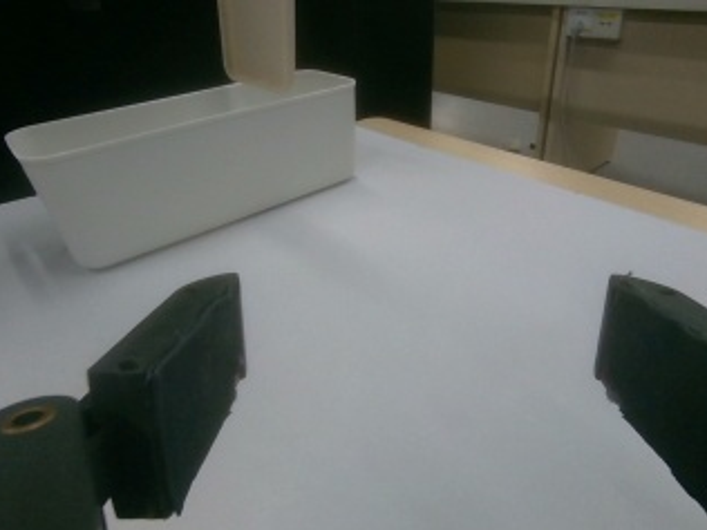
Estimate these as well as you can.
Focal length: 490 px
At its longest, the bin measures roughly 25.6 cm.
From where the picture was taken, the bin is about 36.8 cm away.
